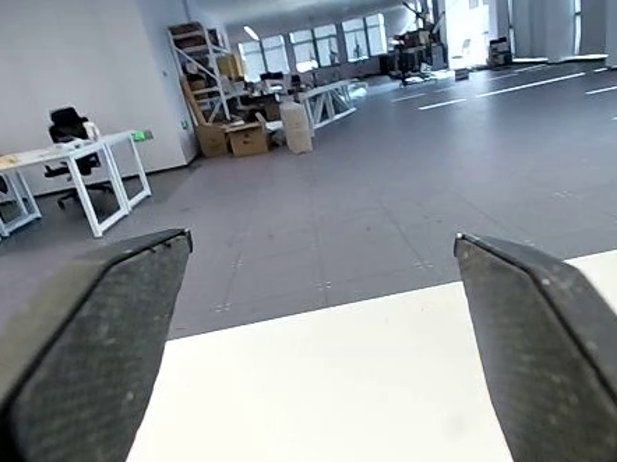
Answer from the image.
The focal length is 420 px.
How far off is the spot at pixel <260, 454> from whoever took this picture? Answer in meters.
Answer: Around 0.312 m.
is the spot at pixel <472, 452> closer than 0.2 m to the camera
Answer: No
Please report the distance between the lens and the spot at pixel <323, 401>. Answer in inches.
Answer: The depth is 13.6 in.
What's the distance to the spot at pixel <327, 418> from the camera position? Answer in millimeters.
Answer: Its depth is about 328 mm.
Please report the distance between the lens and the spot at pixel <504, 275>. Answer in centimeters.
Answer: Roughly 7.3 cm.
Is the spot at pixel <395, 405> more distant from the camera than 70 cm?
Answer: No
